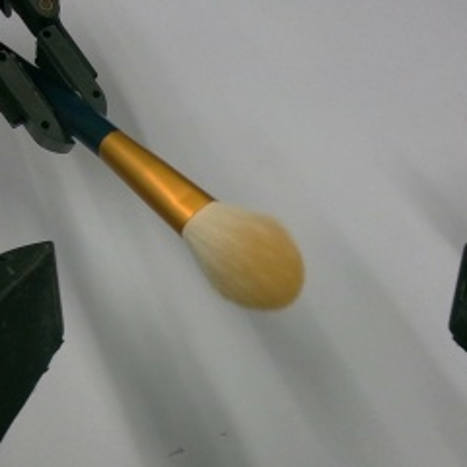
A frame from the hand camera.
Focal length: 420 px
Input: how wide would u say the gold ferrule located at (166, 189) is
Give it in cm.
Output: 1.2 cm
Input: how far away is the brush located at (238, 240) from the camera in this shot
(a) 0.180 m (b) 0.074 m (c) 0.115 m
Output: c
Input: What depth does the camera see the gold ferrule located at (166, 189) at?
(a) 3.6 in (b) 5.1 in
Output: b
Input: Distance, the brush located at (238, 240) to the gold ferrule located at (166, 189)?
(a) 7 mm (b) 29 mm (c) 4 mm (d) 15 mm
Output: b
